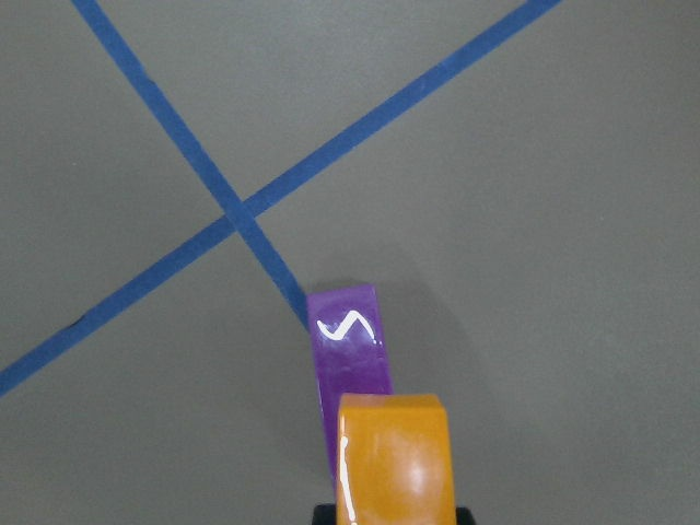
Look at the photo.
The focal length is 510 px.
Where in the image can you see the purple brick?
(350, 346)
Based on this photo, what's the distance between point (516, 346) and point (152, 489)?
about 18.5 cm
